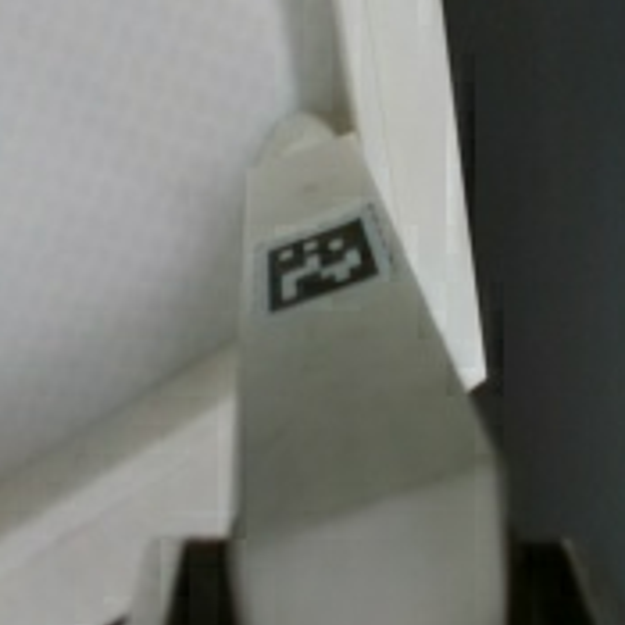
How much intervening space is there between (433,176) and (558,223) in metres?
0.066

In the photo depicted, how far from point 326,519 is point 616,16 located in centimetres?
17.5

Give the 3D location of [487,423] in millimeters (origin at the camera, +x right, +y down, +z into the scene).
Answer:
(68, 24, 217)

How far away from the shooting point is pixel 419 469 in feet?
0.226

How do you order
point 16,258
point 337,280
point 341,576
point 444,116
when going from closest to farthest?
1. point 341,576
2. point 337,280
3. point 444,116
4. point 16,258

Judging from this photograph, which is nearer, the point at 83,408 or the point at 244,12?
the point at 244,12

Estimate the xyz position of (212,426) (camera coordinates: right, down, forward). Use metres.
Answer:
(-0.031, 0.020, 0.177)

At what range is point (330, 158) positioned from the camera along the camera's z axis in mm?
153

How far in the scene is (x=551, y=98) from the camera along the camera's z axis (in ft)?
0.634

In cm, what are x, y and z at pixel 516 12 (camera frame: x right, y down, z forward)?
(6.9, -5.7, 18.6)

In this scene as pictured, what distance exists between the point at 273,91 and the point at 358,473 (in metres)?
0.123

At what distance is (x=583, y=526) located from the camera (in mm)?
231

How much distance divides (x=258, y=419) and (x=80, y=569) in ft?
0.393

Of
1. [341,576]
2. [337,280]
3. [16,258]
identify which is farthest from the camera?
[16,258]

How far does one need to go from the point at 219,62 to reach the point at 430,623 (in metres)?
0.133

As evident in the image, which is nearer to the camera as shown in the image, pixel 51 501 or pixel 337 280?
pixel 337 280

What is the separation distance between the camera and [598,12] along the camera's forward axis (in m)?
0.189

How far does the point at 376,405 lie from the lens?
0.259ft

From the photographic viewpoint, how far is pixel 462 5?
0.603 ft

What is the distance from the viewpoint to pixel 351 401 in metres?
0.081

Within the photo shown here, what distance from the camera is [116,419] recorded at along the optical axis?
0.196 m

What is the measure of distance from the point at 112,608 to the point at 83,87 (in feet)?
0.300

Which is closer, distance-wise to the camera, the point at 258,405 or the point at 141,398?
the point at 258,405
